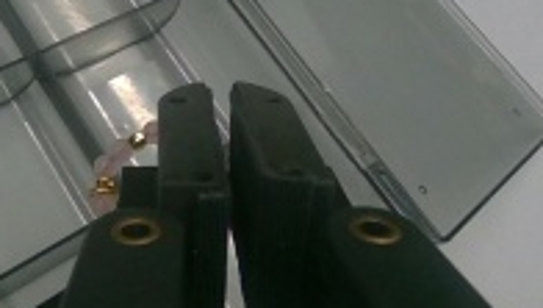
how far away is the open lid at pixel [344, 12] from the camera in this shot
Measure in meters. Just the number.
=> 0.273
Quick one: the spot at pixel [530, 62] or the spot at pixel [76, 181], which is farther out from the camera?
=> spot at pixel [530, 62]
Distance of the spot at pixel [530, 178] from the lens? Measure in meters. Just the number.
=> 0.275
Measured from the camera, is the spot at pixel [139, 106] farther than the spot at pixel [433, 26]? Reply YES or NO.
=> NO
